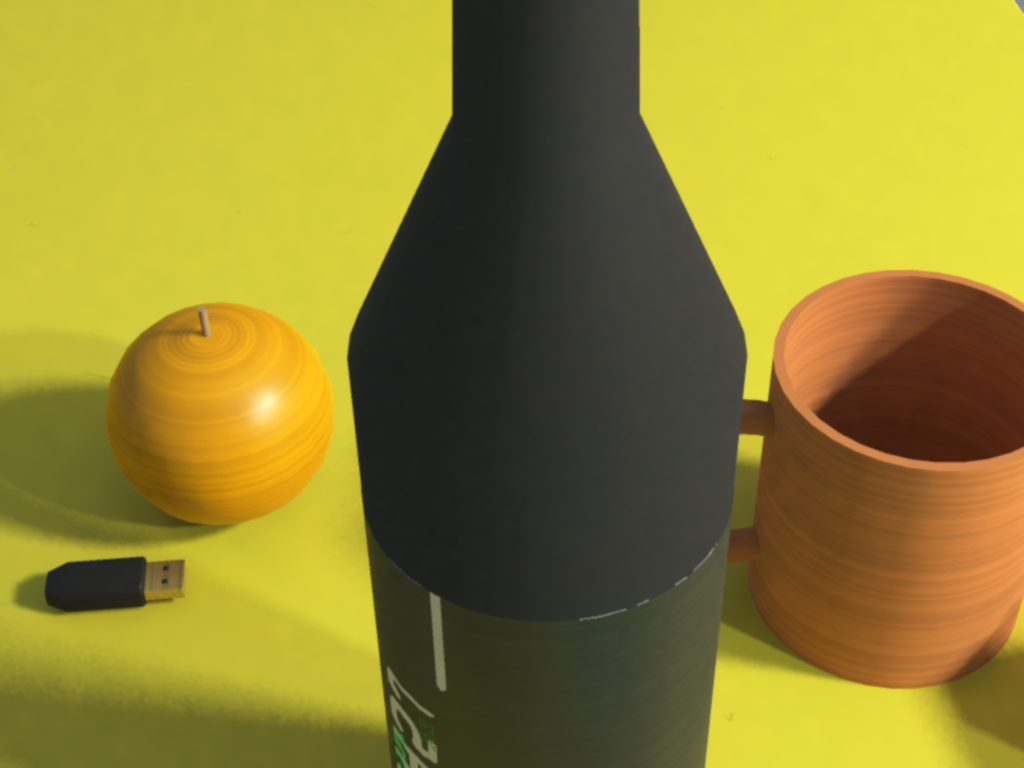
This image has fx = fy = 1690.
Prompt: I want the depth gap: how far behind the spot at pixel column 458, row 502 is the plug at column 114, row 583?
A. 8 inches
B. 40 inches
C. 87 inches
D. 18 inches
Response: A

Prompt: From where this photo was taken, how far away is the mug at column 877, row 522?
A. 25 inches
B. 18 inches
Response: B

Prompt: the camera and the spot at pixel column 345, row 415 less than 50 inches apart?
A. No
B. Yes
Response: B

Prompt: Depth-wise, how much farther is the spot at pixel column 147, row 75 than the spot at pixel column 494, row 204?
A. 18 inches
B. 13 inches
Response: A

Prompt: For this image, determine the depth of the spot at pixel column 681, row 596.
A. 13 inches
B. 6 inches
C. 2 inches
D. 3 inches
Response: A

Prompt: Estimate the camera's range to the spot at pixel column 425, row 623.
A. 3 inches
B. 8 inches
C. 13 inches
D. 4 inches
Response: C

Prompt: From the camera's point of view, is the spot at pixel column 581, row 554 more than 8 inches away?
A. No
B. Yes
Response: B

